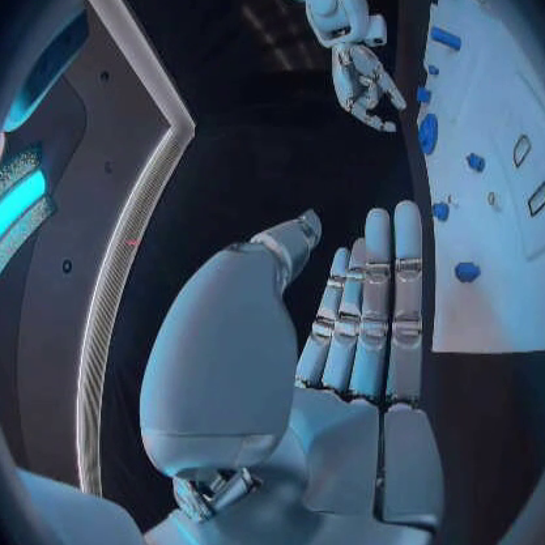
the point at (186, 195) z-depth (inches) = 48
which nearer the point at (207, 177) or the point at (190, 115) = point at (207, 177)
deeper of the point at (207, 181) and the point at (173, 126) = point at (173, 126)
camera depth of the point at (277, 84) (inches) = 45
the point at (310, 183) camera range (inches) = 33
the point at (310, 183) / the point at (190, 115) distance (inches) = 66
